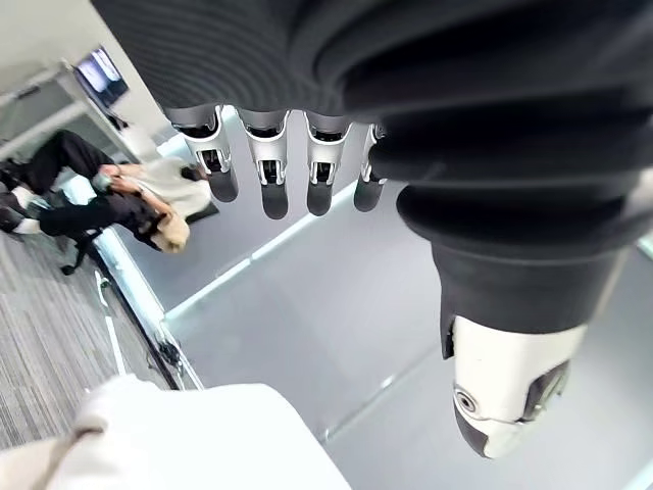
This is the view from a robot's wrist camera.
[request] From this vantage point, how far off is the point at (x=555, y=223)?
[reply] 6.9 cm.
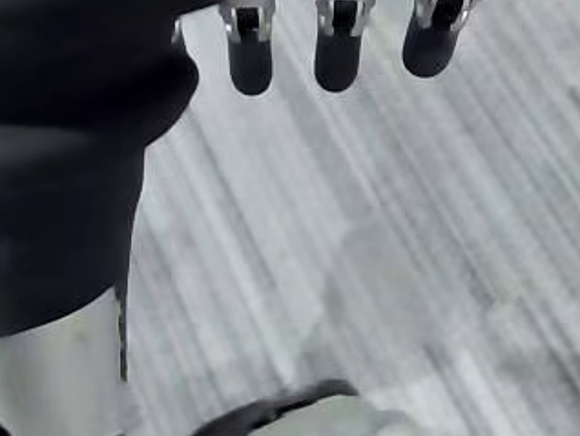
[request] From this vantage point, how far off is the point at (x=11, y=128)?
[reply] 5.5 cm.
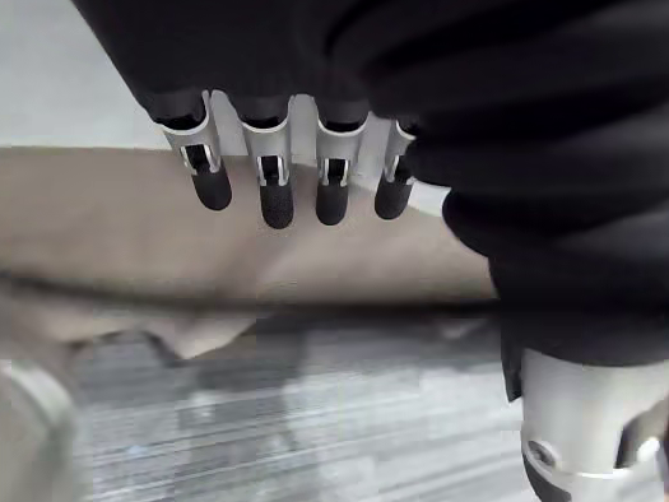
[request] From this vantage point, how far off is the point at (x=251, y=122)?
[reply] 11.4 cm.
